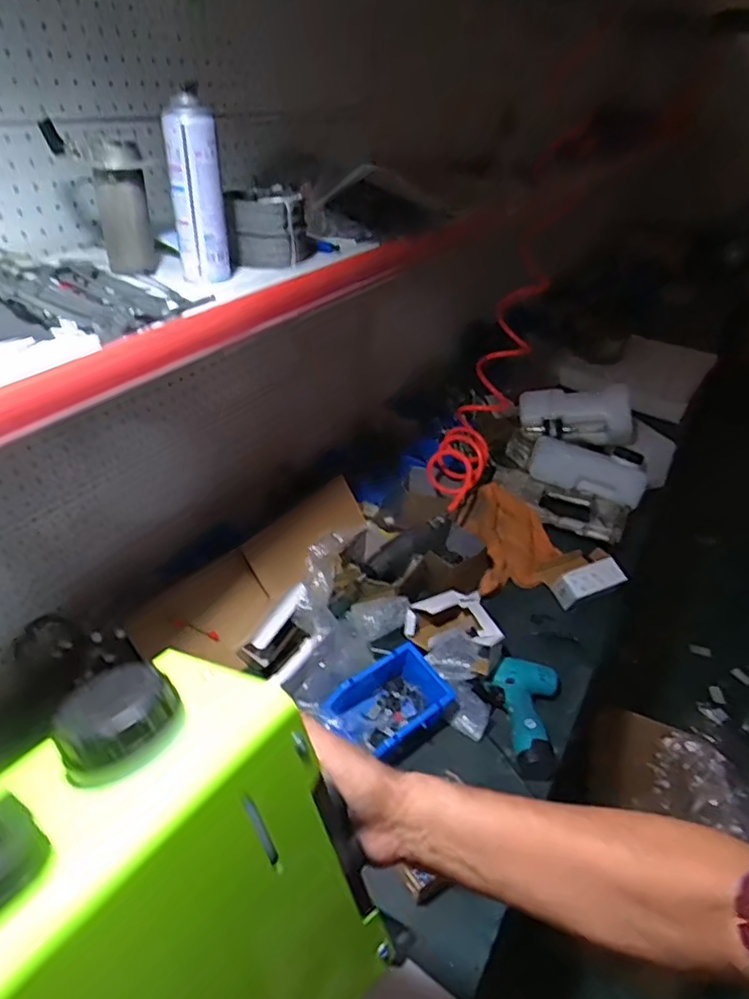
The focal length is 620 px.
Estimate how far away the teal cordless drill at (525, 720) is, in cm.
97.5
